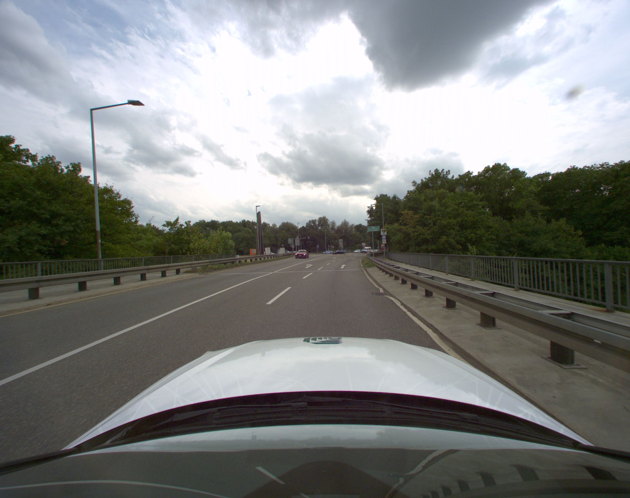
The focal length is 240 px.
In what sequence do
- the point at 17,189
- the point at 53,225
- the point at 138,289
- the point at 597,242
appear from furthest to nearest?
the point at 597,242 > the point at 53,225 > the point at 17,189 > the point at 138,289

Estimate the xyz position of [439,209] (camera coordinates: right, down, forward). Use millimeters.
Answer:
(15616, -4839, 30750)

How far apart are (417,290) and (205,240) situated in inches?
882

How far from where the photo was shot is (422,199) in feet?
105

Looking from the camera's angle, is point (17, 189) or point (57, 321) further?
point (17, 189)

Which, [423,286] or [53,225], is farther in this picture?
[53,225]

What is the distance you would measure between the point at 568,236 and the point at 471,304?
36181mm

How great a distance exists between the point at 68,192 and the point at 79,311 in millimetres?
10821

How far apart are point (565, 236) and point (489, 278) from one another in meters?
31.3

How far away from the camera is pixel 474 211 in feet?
101

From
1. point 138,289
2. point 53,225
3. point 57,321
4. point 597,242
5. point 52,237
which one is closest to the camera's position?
point 57,321

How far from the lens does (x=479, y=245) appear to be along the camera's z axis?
25.1 metres

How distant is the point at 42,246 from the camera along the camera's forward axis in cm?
1070

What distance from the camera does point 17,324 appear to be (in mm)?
4812

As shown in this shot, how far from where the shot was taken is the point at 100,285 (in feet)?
31.1

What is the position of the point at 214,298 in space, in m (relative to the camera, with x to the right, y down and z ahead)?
(-3.22, 1.55, 7.21)

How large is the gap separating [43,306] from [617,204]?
192 ft

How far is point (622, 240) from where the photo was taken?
34.4 m

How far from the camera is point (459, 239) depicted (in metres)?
23.6

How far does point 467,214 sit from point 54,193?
35.0m

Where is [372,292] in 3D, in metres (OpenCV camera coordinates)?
(1.92, 1.60, 8.49)

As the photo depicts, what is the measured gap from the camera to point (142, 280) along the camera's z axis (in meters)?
10.8

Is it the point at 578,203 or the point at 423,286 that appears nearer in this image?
the point at 423,286
